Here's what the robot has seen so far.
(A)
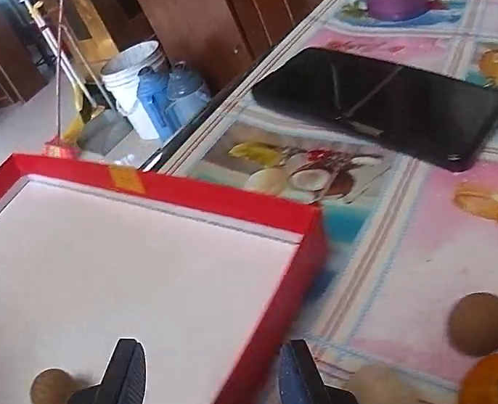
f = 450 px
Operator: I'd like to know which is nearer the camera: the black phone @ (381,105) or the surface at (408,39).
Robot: The black phone @ (381,105)
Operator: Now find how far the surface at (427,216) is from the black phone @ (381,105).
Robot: 8.8 cm
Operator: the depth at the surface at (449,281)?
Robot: 17.9 cm
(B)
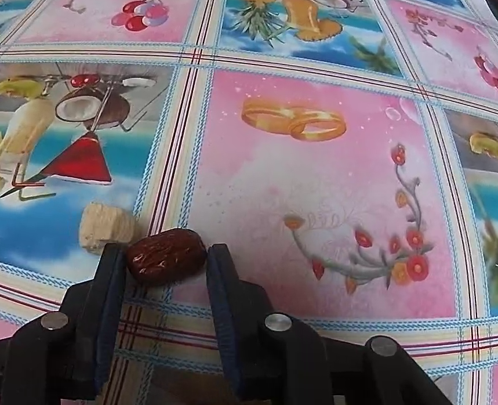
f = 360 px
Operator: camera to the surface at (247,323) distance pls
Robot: 8.7 cm
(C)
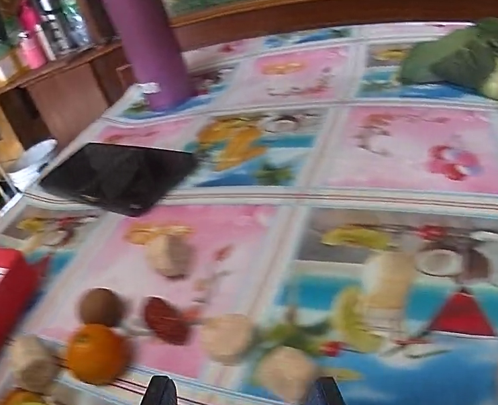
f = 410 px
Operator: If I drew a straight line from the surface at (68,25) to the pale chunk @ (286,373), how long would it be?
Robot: 183.1 cm
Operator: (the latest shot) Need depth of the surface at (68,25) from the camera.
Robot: 156.3 cm
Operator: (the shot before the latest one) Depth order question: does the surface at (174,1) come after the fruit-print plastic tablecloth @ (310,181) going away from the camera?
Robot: Yes
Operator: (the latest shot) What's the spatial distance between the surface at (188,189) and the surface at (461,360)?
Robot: 22.8 cm
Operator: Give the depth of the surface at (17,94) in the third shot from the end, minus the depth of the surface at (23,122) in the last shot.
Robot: 131.7 cm
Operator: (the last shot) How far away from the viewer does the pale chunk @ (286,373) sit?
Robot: 15.1 cm
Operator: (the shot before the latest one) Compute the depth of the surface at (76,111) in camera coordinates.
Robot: 16.3 cm
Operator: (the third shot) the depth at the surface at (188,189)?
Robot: 31.5 cm
